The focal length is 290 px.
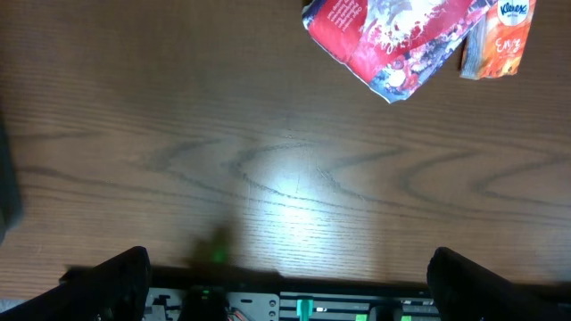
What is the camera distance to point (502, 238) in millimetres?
382

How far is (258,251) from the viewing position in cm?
39.5

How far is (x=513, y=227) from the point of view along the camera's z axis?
0.38m

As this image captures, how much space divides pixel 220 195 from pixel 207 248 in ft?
0.28

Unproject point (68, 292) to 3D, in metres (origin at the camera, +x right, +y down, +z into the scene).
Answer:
(-0.049, 0.030, 0.065)

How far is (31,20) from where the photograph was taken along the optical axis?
11.89 inches

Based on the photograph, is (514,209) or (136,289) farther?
(514,209)

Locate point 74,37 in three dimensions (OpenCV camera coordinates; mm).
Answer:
(-228, -133, 306)

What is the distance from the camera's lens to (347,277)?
408mm

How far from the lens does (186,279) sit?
40.4cm

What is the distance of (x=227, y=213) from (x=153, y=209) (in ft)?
0.32

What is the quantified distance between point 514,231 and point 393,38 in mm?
315

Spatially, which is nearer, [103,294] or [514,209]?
[103,294]

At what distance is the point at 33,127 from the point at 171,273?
253 millimetres

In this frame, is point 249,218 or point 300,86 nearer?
point 300,86

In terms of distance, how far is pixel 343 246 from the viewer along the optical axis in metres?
0.39

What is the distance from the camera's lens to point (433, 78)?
315 millimetres

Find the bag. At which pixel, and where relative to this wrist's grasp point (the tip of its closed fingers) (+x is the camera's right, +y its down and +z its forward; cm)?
(398, 40), offset (9.7, -13.8, 15.4)

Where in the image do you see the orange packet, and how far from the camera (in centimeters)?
[500,40], 26.7 centimeters
